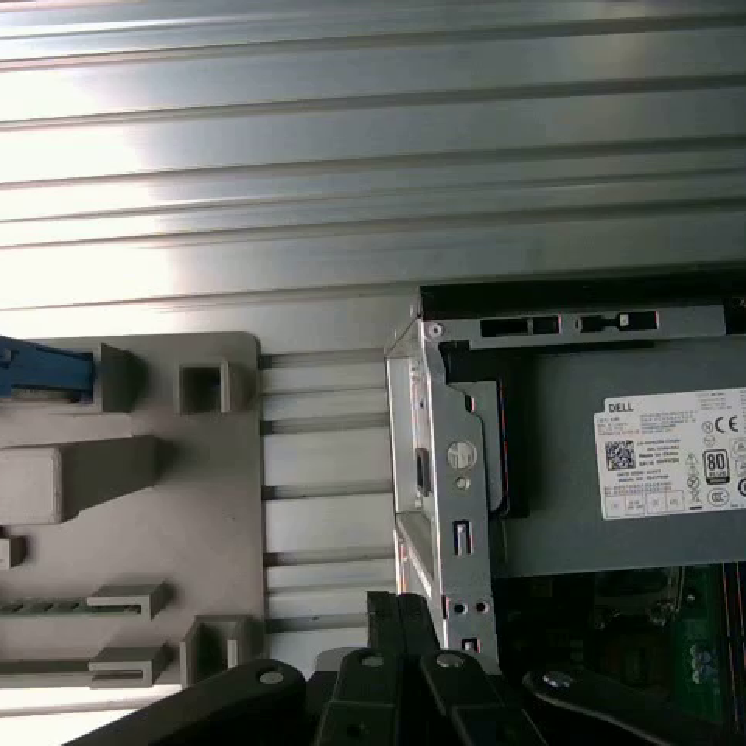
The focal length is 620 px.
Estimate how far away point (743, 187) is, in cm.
37.8
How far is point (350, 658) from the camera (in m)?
0.115
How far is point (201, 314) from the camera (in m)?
0.376
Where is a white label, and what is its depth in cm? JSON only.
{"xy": [725, 449], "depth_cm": 21.6}
